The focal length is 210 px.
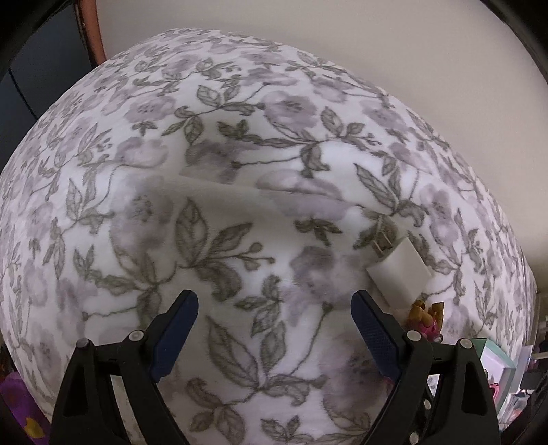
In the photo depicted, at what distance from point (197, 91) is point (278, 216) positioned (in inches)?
7.64

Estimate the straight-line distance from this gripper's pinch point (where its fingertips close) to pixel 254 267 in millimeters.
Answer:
23

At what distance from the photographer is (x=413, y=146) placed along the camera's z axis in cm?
21.5

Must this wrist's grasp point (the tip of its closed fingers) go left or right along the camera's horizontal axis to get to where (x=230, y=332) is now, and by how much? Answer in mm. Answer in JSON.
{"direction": "left", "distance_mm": 28}

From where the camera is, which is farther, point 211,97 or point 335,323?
point 211,97

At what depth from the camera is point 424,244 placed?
0.542 feet

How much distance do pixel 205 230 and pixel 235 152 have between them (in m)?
0.076

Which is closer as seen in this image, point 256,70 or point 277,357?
point 277,357

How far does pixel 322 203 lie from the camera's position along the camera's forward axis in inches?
6.23

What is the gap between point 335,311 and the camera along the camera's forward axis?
0.464ft

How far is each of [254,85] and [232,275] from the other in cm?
22.6

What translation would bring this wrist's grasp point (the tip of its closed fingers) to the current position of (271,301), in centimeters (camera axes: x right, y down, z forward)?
(-0.1, 1.1, 0.8)

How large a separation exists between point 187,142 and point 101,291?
0.152m

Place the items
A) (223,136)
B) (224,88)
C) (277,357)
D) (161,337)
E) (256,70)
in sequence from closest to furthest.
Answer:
1. (161,337)
2. (277,357)
3. (223,136)
4. (224,88)
5. (256,70)

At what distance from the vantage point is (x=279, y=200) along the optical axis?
155 mm

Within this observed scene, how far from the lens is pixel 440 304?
13.1 cm

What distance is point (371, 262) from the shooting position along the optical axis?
157 mm

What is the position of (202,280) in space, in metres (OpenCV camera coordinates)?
(-0.048, 0.031, 0.137)

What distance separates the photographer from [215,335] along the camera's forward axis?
4.98 inches

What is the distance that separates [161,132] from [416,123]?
0.350 meters

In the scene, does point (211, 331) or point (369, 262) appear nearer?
point (211, 331)

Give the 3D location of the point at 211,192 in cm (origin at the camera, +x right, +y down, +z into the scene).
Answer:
(-4.6, -3.2, 15.1)

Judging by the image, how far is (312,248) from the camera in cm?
15.5

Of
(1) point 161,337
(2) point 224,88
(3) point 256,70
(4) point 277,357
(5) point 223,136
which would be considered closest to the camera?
(1) point 161,337

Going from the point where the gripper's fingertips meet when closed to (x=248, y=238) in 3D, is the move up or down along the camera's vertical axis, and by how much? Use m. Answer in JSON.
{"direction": "up", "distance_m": 0.032}

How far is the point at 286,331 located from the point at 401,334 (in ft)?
0.268

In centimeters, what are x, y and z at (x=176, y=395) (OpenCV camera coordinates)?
(-6.9, 11.5, 10.6)
